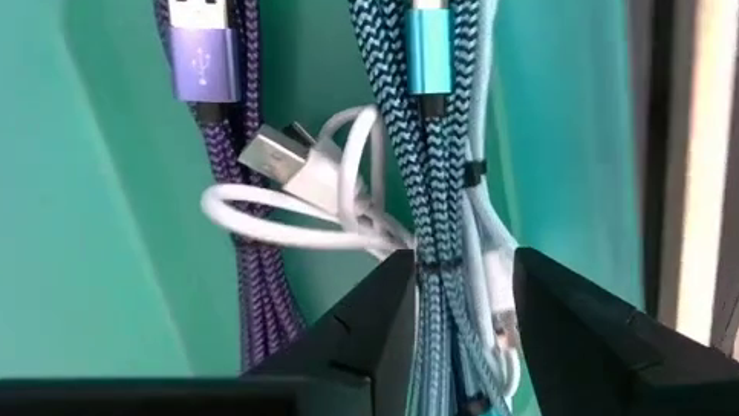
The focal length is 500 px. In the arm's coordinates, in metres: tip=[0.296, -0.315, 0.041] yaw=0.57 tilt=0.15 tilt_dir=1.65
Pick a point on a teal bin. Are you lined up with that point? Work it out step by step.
Teal bin: pixel (89, 260)
Spot straight below the gripper: (471, 265)
Offset right in the picture ≈ -0.104 m
Offset up in the picture ≈ -0.008 m
Picture right, in the arm's axes = (cos(yaw), sin(yaw)) = (cos(0.57), sin(0.57)) = (0.842, 0.540)
Picture up, in the arm's axes = (-sin(yaw), cos(yaw)) = (-0.540, 0.842)
Move = offset right · picture right + offset up · picture up = -0.104 · (0.842, 0.540) + (-0.008) · (-0.540, 0.842) = (-0.083, -0.063) m
Target = tip + move = (0.296, -0.315) + (-0.083, -0.063) = (0.213, -0.378) m
Length of the move = √((-0.083)² + (-0.063)²) = 0.104 m
Lined up (within 0.02 m)? 0.104 ≥ 0.02, so no
